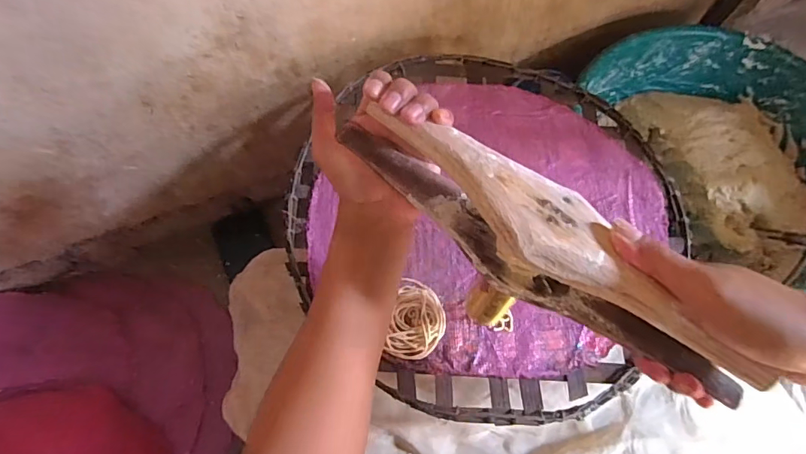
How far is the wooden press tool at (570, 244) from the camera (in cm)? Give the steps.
Opposite edges: (344, 144), (773, 373)
True size across the line of sight ≈ 32.3 cm
Size in the image = √((773 − 344)² + (373 − 144)²) = 486 px
Focal length ≈ 470 px
Depth = focal length × true size / size in the image = 470 × 32.3 / 486 = 31.2 cm
